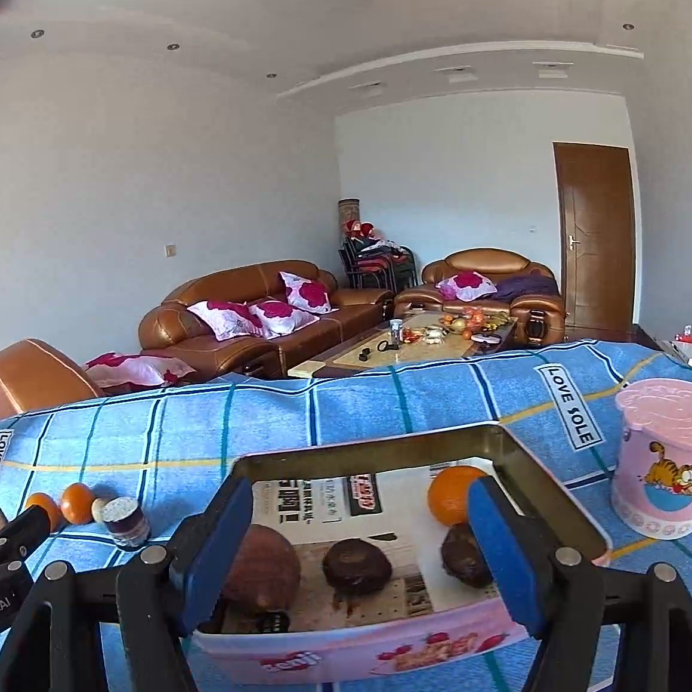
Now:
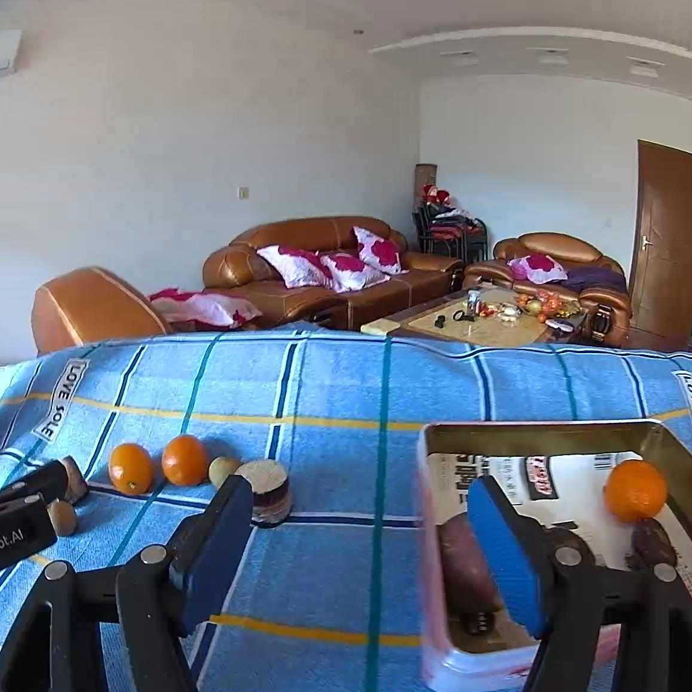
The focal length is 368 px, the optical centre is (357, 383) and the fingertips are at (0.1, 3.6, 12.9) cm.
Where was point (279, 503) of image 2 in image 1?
[133, 530]
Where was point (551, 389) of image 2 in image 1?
[382, 409]
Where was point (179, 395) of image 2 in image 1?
[76, 452]
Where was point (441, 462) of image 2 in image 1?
[265, 488]
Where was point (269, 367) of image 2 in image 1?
[139, 422]
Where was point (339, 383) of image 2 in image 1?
[190, 429]
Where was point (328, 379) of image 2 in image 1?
[181, 426]
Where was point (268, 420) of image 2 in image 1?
[138, 466]
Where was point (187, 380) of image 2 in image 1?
[81, 440]
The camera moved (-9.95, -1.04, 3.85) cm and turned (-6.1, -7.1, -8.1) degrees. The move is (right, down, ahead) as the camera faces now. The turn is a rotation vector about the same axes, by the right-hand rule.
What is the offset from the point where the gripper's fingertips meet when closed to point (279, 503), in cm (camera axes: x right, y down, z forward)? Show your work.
Match in image 1: (133, 530)
Lens distortion: too large to triangulate
Depth ≈ 20.3 cm
Right of the camera ≈ -4.6 cm
Down from the camera ≈ 7.0 cm
Offset = (right, down, depth) − fingertips = (-4.6, 7.0, 20.3) − (0.1, 3.6, 12.9) = (-4.7, 3.4, 7.4) cm
Is that point where the fingertips would close? no
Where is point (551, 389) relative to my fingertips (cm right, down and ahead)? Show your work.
Match in image 1: (382, 409)
Lens distortion: too large to triangulate
Depth ≈ 27.1 cm
Right of the camera ≈ 15.8 cm
Down from the camera ≈ 0.5 cm
Offset = (right, down, depth) − fingertips = (15.8, 0.5, 27.1) − (0.1, 3.6, 12.9) = (15.7, -3.1, 14.2) cm
Is that point where the fingertips would close? no
